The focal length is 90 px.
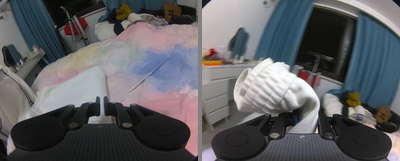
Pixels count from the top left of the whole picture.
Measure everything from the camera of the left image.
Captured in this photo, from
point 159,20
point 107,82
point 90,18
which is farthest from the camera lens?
point 90,18

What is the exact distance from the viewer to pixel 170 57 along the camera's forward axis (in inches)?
11.30

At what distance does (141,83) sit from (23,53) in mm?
2342

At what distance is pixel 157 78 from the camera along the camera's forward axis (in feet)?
0.80

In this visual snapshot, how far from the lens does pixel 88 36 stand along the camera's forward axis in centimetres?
153.6

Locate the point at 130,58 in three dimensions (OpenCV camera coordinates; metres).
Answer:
(0.117, -0.076, 0.356)

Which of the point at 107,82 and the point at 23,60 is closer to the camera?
the point at 107,82

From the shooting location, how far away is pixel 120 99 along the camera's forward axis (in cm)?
24.3

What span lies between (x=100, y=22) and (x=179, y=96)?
1.35m

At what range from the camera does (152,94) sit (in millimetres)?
216

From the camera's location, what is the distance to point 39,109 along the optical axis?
10.35 inches

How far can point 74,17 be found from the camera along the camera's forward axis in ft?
3.54

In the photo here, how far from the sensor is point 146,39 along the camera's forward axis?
1.200ft

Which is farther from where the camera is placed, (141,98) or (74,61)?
(74,61)

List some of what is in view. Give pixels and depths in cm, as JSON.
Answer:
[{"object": "pastel quilt", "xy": [142, 69], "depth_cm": 29.0}]

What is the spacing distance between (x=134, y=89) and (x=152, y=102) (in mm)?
66

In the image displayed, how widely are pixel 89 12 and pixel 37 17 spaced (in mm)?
1075

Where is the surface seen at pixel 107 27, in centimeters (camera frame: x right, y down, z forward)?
(8.0, -59.9, 100.8)
